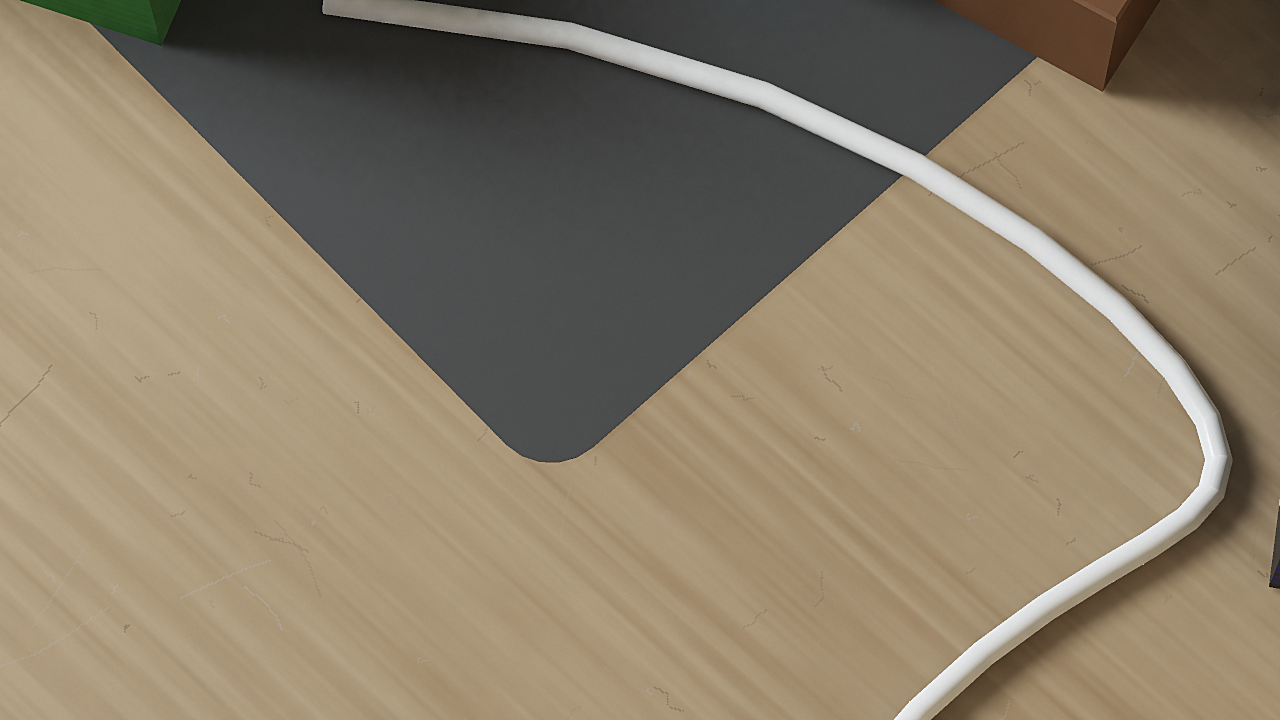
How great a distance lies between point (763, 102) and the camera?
0.975 meters

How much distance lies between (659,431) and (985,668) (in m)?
0.089

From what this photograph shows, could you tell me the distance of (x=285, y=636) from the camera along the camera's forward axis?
93.6 cm

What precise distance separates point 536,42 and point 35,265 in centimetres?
12.3

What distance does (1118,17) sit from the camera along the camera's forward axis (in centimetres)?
94.7

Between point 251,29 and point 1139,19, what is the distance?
0.655ft

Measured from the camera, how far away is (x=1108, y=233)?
96.8cm

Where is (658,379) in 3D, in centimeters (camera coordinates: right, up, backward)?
(0.4, -0.4, -95.6)

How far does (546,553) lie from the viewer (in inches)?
37.10

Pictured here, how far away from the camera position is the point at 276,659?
0.934 m

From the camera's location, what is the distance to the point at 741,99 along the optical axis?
3.204 ft

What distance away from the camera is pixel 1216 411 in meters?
0.947

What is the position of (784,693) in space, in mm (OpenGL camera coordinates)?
(31, -71, -930)

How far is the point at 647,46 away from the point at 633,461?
0.097 m

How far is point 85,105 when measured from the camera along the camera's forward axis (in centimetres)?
98.2

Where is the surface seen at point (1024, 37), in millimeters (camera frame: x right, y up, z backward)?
(86, 72, -978)

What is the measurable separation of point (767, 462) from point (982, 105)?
9.8cm

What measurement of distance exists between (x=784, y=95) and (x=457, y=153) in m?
0.074
